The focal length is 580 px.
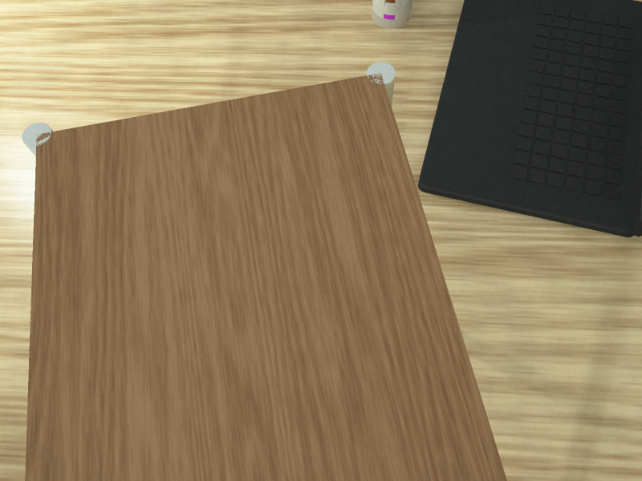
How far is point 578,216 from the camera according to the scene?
58.9cm

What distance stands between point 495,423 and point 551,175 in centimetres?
26.6

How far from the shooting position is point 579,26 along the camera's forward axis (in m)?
0.70

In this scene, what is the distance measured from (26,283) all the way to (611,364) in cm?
58.3

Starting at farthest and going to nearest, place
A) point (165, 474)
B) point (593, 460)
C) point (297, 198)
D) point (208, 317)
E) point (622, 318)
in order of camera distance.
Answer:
point (622, 318), point (593, 460), point (297, 198), point (208, 317), point (165, 474)

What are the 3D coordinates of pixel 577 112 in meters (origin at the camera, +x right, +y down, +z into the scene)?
(0.287, -0.143, 0.644)

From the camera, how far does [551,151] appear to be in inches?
24.54

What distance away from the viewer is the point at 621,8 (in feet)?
2.33

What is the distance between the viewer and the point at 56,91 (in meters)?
0.71

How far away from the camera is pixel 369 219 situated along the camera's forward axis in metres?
0.26

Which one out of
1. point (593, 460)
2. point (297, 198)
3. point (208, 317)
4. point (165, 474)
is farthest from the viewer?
point (593, 460)

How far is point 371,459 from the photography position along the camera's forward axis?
218mm

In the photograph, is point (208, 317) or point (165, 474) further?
point (208, 317)

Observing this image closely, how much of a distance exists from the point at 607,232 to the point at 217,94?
18.17 inches

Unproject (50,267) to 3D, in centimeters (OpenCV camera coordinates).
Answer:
(-12.1, 1.2, 25.8)

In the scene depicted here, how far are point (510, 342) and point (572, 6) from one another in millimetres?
445

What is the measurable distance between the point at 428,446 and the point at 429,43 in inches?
23.61

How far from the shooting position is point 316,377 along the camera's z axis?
0.761 ft

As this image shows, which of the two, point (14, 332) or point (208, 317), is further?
point (14, 332)

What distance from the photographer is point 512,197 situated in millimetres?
602

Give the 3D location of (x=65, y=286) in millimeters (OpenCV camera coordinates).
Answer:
(-113, 20, 254)

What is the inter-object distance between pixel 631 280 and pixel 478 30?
0.35 metres
